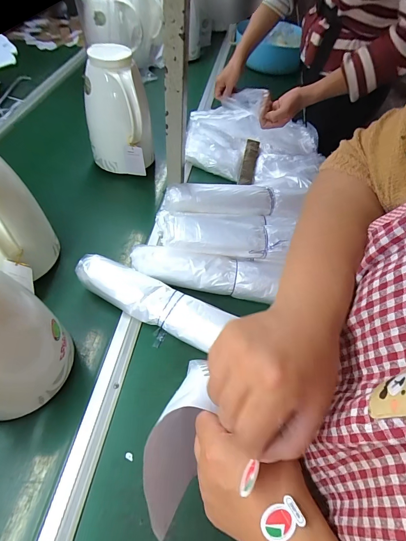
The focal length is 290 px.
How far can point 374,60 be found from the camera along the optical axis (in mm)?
712

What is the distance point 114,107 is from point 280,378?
0.684m

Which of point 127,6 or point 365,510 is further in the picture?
point 127,6

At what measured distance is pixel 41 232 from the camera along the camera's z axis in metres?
0.546

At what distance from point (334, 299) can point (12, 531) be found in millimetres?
476

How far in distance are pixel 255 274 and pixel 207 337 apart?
0.154 m

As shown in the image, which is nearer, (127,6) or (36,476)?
(36,476)

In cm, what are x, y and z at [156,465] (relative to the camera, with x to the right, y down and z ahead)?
(-4.1, 17.1, 25.8)

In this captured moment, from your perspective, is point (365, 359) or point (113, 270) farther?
point (113, 270)

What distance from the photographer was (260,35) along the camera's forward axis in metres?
0.979

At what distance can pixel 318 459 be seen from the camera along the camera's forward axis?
0.719ft

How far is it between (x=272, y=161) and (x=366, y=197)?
59.6 centimetres

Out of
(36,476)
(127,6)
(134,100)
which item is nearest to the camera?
(36,476)

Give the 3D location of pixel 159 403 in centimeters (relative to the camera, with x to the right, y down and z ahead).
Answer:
(-6.8, 20.6, 45.8)

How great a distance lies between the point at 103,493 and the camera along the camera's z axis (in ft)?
1.283

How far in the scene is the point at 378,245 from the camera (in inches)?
8.80

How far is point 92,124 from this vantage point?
0.701 metres

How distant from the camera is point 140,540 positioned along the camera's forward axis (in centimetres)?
36.9

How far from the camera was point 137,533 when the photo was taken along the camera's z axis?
1.219 feet

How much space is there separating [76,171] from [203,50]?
1.032 m

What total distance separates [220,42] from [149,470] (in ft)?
6.292

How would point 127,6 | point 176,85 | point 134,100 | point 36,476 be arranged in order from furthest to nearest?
point 127,6 → point 134,100 → point 176,85 → point 36,476

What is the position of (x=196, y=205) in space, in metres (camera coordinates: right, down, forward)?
(-0.012, -0.132, 0.595)
